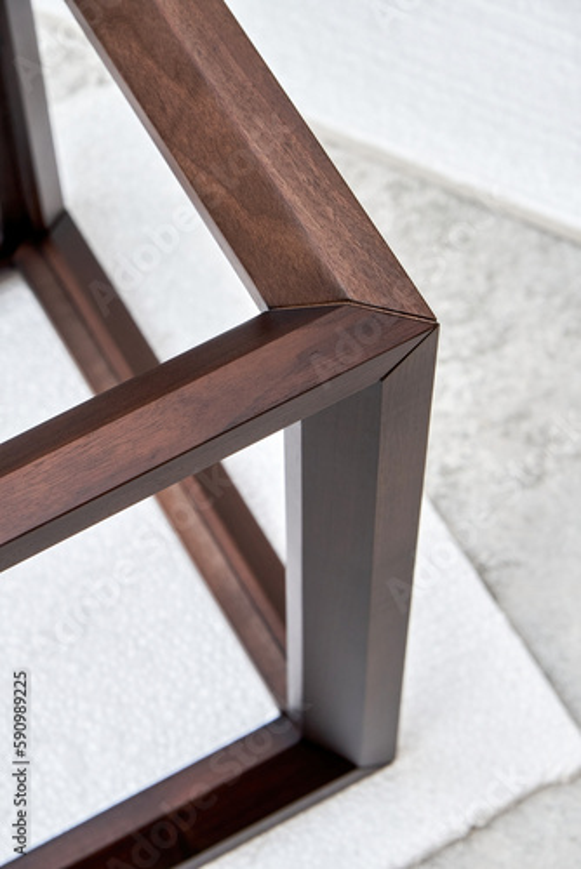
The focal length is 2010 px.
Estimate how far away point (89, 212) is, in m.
1.71
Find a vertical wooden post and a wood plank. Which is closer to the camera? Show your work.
Vertical wooden post: pixel (355, 557), depth ≈ 120.3 cm
Wood plank: pixel (188, 499), depth ≈ 154.3 cm
Depths: 120.3 < 154.3
Closer: vertical wooden post
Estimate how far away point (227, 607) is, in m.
1.53
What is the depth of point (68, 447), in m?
1.01
